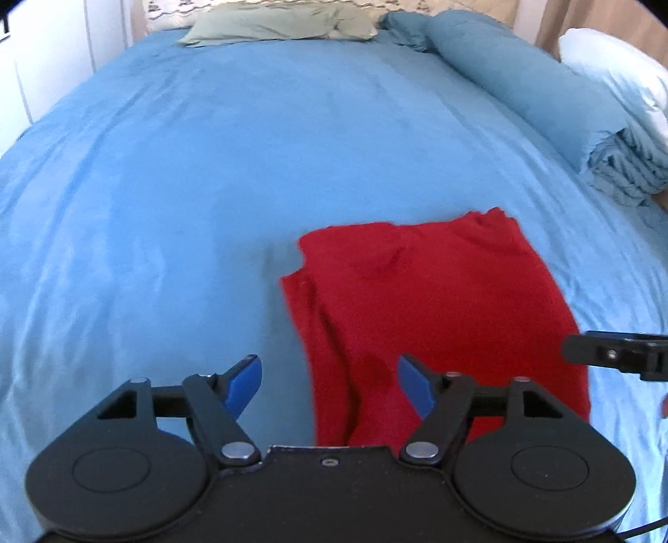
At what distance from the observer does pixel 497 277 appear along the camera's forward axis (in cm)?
21.8

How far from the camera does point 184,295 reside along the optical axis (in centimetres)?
20.7

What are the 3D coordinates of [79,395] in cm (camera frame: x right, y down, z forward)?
(-17.3, 7.1, 15.0)

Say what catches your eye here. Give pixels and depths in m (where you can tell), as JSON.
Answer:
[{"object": "blue bed cover", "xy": [208, 166], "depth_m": 0.304}, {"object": "white pillow", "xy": [617, 71]}, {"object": "red cloth", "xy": [438, 300], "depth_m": 0.203}, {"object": "green pillow", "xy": [284, 25]}, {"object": "rolled blue duvet", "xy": [543, 92], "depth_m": 0.443}]

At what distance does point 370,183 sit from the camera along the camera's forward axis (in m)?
0.312

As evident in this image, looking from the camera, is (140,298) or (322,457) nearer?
(322,457)

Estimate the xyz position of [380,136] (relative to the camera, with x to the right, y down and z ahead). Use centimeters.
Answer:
(6.4, -21.1, 38.3)

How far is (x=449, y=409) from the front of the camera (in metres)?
0.078

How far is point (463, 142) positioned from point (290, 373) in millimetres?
425

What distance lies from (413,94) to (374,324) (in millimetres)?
540

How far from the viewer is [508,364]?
176 mm

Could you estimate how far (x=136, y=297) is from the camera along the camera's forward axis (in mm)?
200

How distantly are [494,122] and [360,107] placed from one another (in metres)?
0.281

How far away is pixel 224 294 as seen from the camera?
212 mm

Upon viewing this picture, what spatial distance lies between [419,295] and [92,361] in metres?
0.235

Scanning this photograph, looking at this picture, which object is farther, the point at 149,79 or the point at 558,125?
the point at 149,79

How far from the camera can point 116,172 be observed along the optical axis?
0.952 feet

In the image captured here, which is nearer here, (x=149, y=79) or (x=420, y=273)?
(x=420, y=273)
